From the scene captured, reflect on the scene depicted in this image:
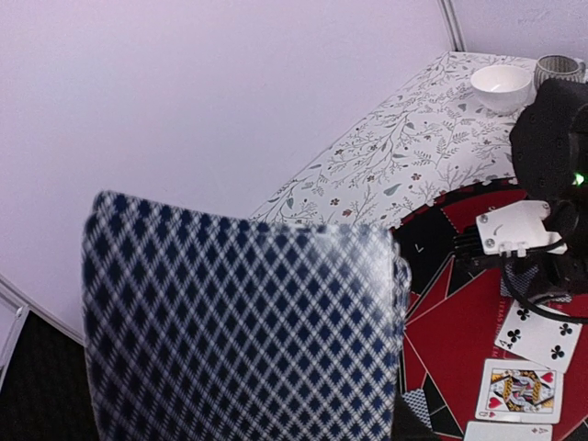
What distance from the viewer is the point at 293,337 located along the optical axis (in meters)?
0.06

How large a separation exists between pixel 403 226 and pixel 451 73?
1.595ft

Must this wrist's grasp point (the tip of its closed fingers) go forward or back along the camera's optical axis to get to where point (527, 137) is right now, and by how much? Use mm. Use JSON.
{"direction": "forward", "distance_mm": 54}

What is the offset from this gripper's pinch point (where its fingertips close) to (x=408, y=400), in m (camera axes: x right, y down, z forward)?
(0.115, 0.130, 0.165)

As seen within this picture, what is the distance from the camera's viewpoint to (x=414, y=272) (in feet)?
1.18

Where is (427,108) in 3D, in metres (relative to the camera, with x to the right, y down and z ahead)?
(0.283, -0.224, 0.583)

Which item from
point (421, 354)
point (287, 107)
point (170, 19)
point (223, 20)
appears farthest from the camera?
point (287, 107)

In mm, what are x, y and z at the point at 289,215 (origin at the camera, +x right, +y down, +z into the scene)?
(-3, -2, 557)

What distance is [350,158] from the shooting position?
588 millimetres

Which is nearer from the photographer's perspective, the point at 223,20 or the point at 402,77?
the point at 223,20

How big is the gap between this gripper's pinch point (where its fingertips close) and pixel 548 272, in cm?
23.8

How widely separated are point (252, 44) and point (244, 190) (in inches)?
10.73

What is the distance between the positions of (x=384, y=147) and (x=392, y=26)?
33.0cm

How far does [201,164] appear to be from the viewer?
1.737ft

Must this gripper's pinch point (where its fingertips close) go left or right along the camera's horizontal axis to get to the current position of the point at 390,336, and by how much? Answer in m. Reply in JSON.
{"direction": "right", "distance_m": 0.020}

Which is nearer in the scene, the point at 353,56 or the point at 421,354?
the point at 421,354

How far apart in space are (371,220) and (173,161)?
1.108 ft

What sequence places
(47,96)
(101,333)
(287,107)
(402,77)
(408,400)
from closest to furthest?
1. (101,333)
2. (408,400)
3. (47,96)
4. (287,107)
5. (402,77)

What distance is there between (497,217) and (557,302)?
0.15 metres

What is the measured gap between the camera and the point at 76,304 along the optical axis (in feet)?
1.59

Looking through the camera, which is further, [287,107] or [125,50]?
[287,107]

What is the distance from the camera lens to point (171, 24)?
41.1 cm

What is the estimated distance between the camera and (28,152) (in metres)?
0.36

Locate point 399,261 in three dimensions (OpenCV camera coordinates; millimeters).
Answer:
(23, 9, 62)

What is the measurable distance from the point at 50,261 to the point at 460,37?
3.683 ft

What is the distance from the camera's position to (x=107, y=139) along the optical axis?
429mm

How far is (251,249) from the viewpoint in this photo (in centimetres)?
5.6
